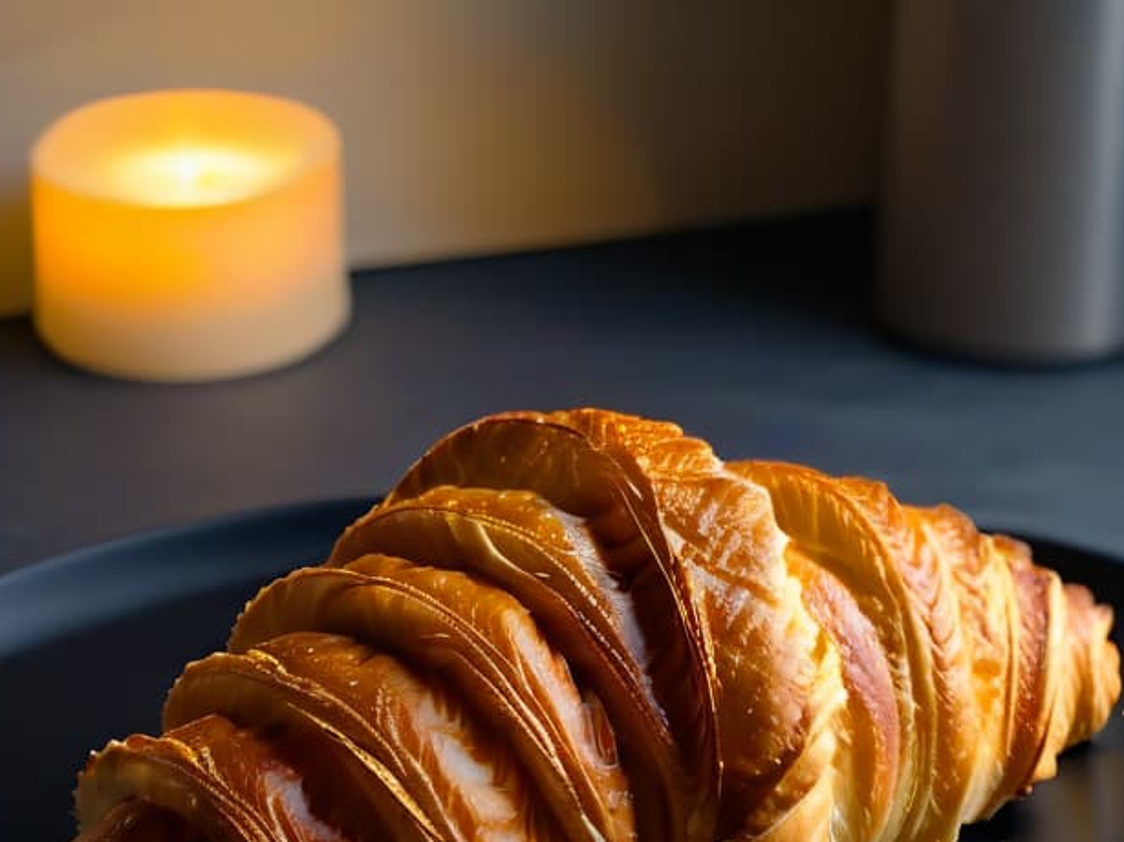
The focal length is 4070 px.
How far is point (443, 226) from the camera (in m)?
0.93
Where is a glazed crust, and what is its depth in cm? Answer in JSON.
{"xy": [562, 731], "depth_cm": 61.6}
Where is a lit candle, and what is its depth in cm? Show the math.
Location: (189, 233)
Endpoints: (35, 244), (337, 222)
Size in pixels = sqrt((337 - 35)**2 + (244 - 222)**2) = 303 px
Real size ~ 6.4 cm
Depth = focal length * real size / size in pixels = 4070 * 6.4 / 303 = 86.0 cm
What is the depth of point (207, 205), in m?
0.84
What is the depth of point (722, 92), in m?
0.94
